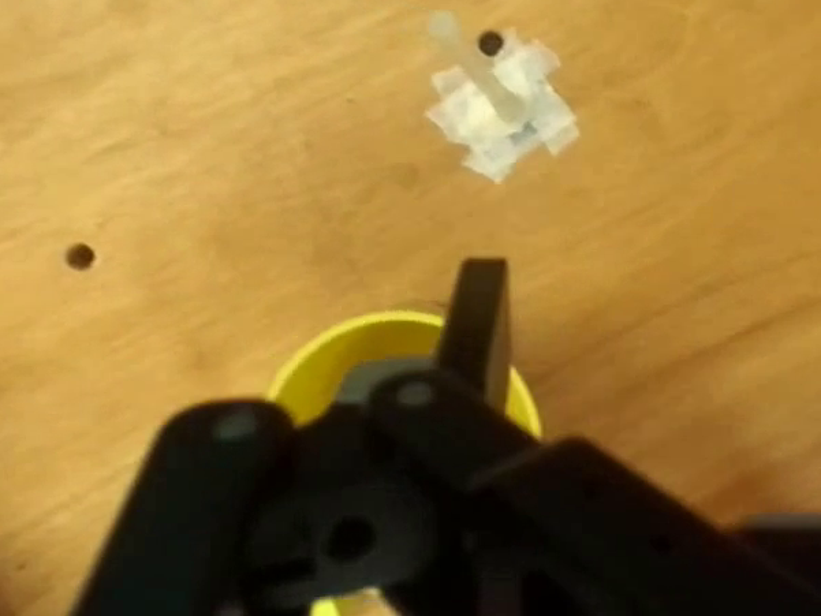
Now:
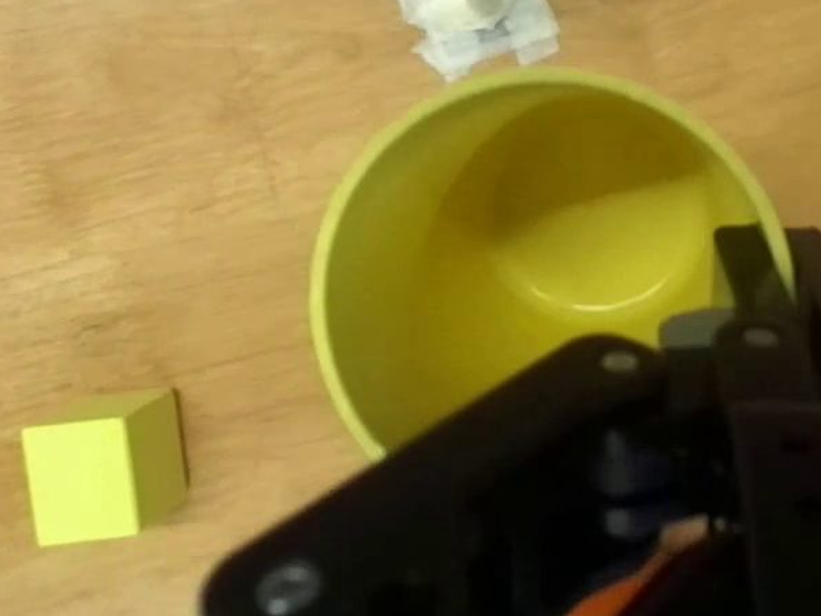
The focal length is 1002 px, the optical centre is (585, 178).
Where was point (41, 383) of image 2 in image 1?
hidden
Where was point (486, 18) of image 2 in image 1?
[515, 123]
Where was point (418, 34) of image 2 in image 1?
[463, 150]
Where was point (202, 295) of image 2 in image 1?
hidden
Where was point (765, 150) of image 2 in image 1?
[771, 173]
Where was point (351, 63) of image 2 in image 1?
[413, 188]
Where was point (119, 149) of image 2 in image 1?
[240, 307]
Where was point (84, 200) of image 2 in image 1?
[221, 356]
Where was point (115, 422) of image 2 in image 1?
hidden
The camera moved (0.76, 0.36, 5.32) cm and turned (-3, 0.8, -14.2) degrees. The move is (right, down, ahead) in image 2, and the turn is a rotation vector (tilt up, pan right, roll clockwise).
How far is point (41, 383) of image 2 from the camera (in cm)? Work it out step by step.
Same point in image 1: hidden, so can't triangulate
Estimated depth ≈ 30.2 cm
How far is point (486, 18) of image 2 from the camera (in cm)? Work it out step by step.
Same point in image 1: (515, 123)
Lens distortion: small
Without the rotation = (515, 123) rotated by (3, -0.8, 14.2) degrees = (523, 53)
Parallax in x = 523 - 486 = 37 px
Pixels from centre = 523 - 585 = -62 px
Depth = (focal length × move right - pixels from centre × move ahead) / parallax = (1002 × 0.76 - (-62) × 5.32) / 37 = (761.52 - (-329.84)) / 37 = 1091.36 / 37 = 29.5 cm
